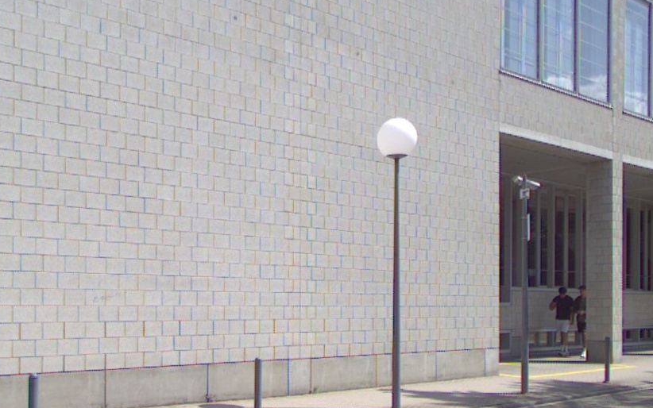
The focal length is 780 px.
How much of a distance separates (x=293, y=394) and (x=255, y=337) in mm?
994

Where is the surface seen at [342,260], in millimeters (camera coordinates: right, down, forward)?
(239, 911, 13230)

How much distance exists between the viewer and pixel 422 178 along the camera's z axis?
14953 millimetres

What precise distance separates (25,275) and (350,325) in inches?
236

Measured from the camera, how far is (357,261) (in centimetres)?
1352

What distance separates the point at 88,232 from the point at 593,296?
14.3 m

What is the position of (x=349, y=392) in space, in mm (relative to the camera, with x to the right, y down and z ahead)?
(337, 2770, 11954)

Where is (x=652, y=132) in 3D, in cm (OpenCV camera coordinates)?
(831, -171, 2241)

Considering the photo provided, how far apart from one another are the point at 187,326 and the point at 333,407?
2.30m

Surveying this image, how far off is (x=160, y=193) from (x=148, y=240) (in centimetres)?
66

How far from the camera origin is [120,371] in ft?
32.4

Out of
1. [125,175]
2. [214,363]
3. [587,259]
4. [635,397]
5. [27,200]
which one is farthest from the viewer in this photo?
[587,259]

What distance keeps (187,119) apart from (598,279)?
1280cm

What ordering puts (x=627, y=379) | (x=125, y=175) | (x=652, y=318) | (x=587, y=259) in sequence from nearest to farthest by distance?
(x=125, y=175) → (x=627, y=379) → (x=587, y=259) → (x=652, y=318)

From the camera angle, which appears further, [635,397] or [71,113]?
[635,397]

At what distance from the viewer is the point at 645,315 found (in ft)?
91.9

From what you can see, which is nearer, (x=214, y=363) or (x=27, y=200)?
(x=27, y=200)

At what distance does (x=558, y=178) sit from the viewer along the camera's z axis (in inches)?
962

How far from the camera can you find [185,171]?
10950 mm

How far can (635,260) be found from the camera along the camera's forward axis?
2755cm

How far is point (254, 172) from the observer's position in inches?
469

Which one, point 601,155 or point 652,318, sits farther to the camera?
point 652,318

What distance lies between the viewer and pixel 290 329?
40.0ft
